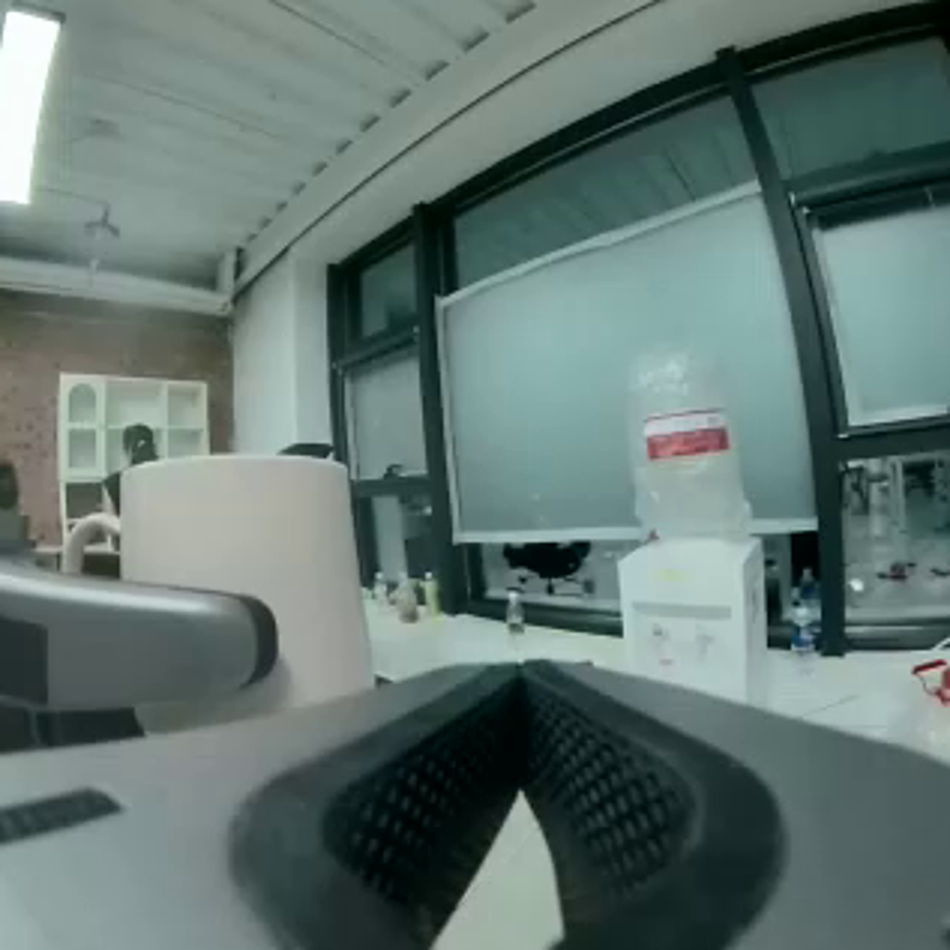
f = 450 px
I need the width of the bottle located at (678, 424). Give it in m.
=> It measures about 0.229 m.
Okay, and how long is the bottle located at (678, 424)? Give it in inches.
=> around 17.0 in
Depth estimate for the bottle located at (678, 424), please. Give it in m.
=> 0.988 m, roughly.
